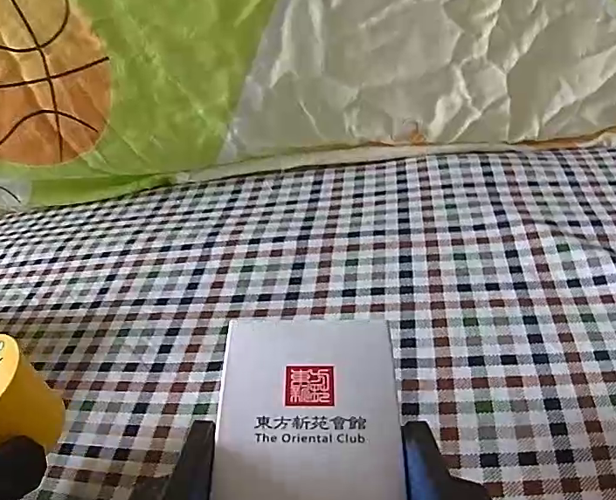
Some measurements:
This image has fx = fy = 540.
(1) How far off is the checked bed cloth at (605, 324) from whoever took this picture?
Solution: about 20.8 centimeters
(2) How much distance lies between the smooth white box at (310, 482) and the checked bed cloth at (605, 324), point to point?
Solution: about 17.0 centimeters
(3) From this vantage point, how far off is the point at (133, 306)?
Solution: about 27.1 centimeters
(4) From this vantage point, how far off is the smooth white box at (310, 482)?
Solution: about 10.0 centimeters
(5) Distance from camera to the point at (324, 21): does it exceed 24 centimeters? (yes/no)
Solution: yes
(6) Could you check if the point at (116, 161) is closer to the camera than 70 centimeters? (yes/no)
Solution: yes
